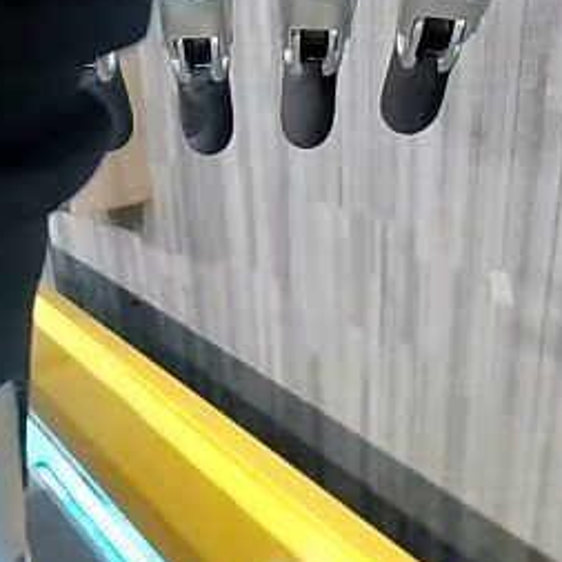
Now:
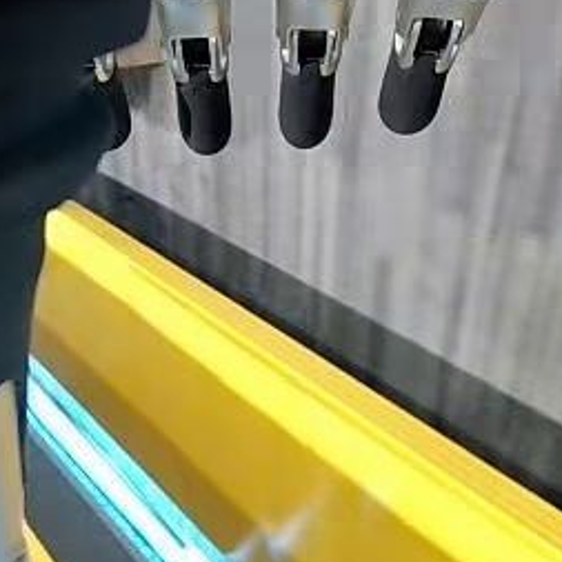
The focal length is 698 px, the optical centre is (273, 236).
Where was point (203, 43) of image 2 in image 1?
on the gripper
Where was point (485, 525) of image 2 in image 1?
out of view
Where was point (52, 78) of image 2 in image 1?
on the gripper
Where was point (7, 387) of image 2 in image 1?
on the gripper
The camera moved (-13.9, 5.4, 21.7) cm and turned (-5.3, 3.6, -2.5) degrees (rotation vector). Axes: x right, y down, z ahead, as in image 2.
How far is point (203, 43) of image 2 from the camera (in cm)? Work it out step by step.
Match in image 1: it moves with the camera, so can't triangulate
Depth ≈ 16.2 cm
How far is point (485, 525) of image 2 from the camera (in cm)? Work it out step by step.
Match in image 1: out of view, so can't triangulate
Depth ≈ 53.6 cm
